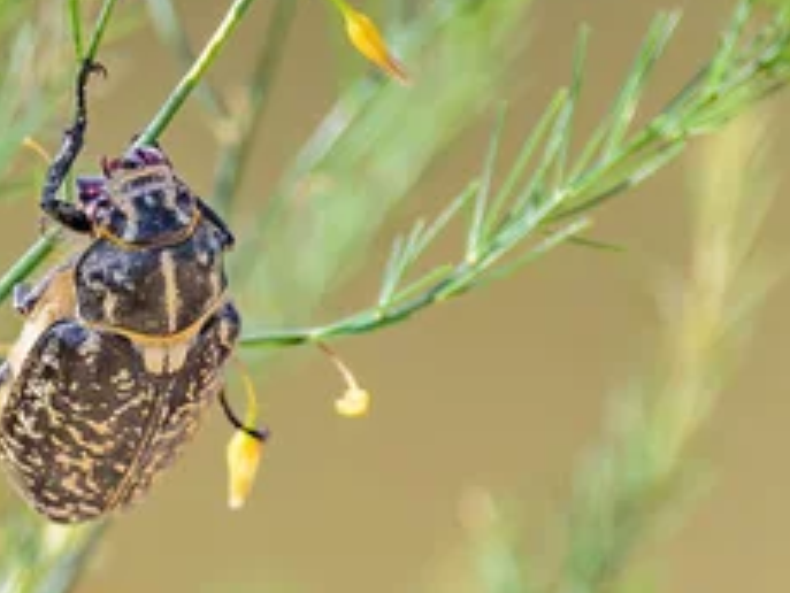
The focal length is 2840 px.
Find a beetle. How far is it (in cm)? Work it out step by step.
Position in the image: (112, 336)
Edges: (70, 522), (156, 146)
Size in the image = √((156 - 70)² + (522 - 146)²) = 386 px
Real size ≈ 3.1 cm
Depth = focal length × real size / size in the image = 2840 × 3.1 / 386 = 22.8 cm
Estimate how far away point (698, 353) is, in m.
0.24
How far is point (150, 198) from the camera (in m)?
0.23
